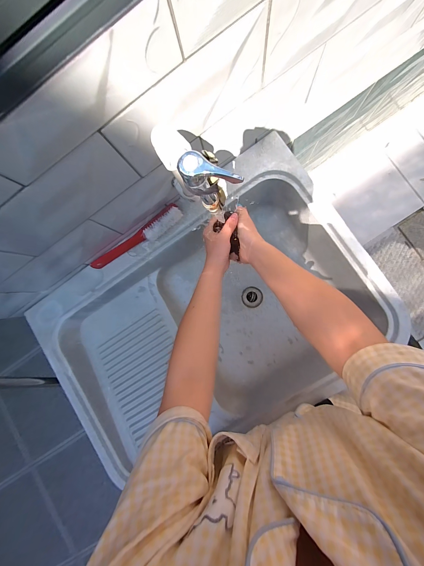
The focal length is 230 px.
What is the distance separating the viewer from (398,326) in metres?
0.502

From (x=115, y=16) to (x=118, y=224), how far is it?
36.7cm

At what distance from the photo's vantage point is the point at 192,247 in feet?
2.531

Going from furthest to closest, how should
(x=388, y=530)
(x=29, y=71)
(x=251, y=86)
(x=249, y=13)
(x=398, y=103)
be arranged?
(x=398, y=103), (x=251, y=86), (x=249, y=13), (x=29, y=71), (x=388, y=530)

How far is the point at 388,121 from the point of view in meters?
1.027

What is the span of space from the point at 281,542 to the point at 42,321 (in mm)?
729

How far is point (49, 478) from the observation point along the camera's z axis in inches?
61.79

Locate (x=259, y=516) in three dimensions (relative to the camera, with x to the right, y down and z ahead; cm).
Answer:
(4.0, 19.5, 19.2)

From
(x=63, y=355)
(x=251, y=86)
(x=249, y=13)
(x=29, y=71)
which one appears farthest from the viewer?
(x=63, y=355)

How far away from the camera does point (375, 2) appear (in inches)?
14.81

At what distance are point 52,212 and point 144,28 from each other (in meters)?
0.294

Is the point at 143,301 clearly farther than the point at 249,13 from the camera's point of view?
Yes

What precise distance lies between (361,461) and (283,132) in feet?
2.217

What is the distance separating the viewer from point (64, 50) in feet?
0.721

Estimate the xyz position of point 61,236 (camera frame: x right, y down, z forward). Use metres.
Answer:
(-0.299, -0.092, 0.452)

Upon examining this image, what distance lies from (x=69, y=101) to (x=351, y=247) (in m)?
0.557

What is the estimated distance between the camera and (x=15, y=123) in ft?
0.823

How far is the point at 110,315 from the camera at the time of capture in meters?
0.711

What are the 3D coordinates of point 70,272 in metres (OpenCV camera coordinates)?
(-0.376, -0.027, 0.606)

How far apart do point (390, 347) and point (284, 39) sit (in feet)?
1.474

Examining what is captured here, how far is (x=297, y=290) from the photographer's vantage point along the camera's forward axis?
352 mm

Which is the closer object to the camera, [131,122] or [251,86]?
[131,122]

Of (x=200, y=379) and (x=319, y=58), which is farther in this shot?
(x=319, y=58)
